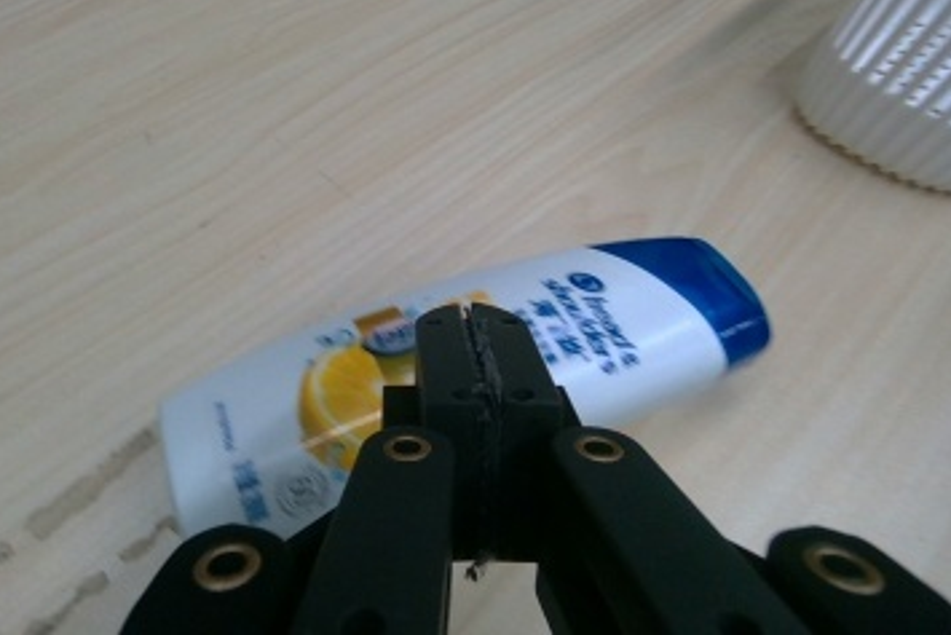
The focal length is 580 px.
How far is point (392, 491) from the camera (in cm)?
6.3
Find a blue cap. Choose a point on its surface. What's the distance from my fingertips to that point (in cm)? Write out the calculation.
Where the fingertips would meet: at (464, 352), depth ≈ 11.4 cm
Blue cap: at (681, 261), depth ≈ 17.1 cm
Forward = object depth - fingertip depth = 17.1 - 11.4 = 5.7 cm
Right of the fingertips ≈ 6.9 cm
Down from the fingertips ≈ -2.3 cm
Total distance = √(forward² + right² + down²) = √(5.7² + 6.9² + (-2.3)²) = 9.2 cm
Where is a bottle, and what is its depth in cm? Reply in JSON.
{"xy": [641, 312], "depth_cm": 16.0}
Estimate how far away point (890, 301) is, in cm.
21.0
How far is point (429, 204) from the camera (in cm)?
22.2
